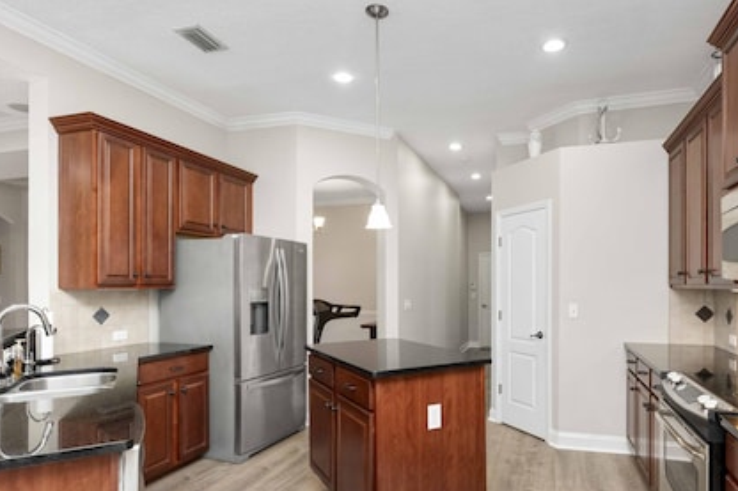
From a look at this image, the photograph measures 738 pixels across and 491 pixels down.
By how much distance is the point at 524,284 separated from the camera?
4.37 m

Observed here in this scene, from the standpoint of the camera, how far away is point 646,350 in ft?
10.8

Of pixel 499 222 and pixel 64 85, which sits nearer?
pixel 64 85

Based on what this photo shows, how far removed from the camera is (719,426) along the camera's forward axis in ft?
5.22

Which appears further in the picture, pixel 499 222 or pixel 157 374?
pixel 499 222

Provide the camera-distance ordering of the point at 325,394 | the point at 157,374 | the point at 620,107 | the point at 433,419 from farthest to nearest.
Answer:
the point at 620,107
the point at 157,374
the point at 325,394
the point at 433,419

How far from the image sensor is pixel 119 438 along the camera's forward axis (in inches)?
59.1

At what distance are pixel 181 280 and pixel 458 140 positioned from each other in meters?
3.31

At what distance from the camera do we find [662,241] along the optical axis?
12.0ft

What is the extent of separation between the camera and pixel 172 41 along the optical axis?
11.8ft

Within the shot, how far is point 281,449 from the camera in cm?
400

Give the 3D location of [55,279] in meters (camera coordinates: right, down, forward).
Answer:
(-2.06, 0.25, 3.45)

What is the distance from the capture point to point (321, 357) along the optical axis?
2943 mm

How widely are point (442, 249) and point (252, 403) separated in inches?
167

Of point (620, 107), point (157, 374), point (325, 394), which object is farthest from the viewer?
point (620, 107)

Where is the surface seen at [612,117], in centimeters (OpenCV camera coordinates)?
(217, -111, 420)

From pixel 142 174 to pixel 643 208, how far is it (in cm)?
384

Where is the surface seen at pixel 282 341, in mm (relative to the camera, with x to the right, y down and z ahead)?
(-724, 848, 4221)

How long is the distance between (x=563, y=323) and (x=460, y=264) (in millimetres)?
5280

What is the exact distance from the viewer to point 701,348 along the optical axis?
3319 mm

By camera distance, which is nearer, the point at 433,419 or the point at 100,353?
the point at 433,419

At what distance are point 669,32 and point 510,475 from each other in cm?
320

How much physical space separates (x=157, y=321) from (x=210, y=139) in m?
1.83
